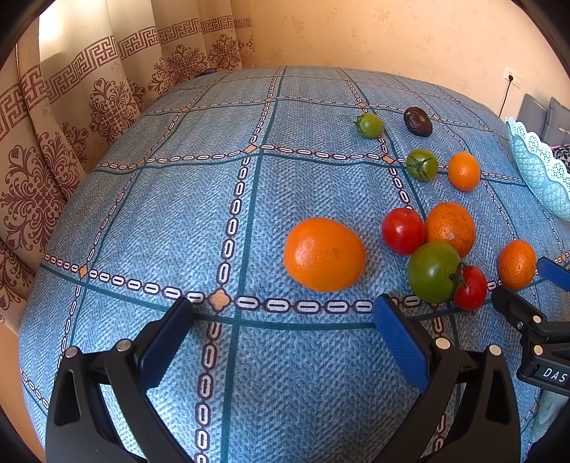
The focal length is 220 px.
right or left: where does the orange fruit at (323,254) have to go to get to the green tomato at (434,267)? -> Right.
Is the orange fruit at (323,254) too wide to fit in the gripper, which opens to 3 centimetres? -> Yes.
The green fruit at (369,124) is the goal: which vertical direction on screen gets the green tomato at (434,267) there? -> Up.
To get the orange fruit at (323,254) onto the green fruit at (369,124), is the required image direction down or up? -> Up.
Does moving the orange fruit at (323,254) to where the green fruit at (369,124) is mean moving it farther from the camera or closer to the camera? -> Farther.
